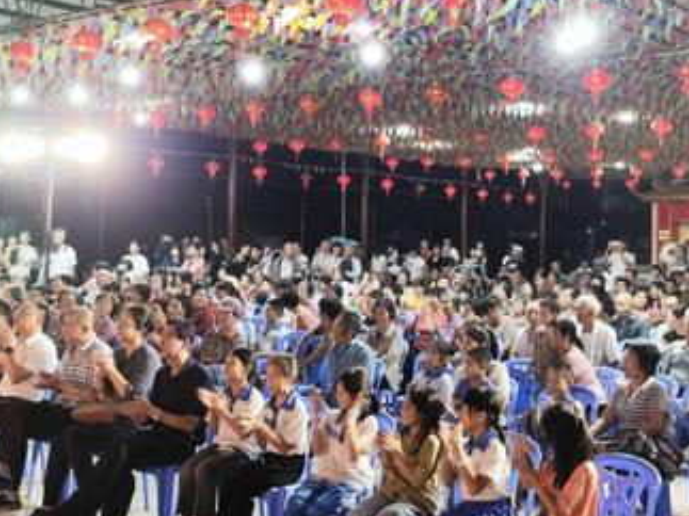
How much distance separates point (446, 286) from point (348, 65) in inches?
166

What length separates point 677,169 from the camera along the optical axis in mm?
22411

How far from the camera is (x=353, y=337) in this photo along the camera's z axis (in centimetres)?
597

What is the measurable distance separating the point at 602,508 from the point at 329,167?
20178 mm

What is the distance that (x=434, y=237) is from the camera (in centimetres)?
2625

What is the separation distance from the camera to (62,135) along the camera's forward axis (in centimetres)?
1831

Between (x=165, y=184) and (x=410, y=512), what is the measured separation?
17.5 metres

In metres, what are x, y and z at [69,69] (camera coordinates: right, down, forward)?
(-3.79, -2.62, 13.55)

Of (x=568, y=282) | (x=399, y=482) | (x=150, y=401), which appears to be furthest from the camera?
(x=568, y=282)

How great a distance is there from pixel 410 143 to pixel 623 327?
1319cm

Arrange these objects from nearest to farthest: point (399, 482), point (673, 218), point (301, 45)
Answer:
point (399, 482)
point (301, 45)
point (673, 218)

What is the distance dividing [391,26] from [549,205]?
19.4 meters

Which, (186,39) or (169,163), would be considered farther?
(169,163)

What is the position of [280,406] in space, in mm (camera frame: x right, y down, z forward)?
(-290, 676, 4518)

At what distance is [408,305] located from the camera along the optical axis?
378 inches

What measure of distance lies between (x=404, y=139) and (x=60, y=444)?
15472 millimetres

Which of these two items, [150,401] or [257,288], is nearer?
[150,401]

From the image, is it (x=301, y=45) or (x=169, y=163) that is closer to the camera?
(x=301, y=45)

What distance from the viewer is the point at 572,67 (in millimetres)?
12961

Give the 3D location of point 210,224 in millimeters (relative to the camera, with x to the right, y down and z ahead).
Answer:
(-2905, -729, 21306)

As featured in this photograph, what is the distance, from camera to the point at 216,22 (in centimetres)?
1091

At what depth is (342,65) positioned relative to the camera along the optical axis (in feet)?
44.2

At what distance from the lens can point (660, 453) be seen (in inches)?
178
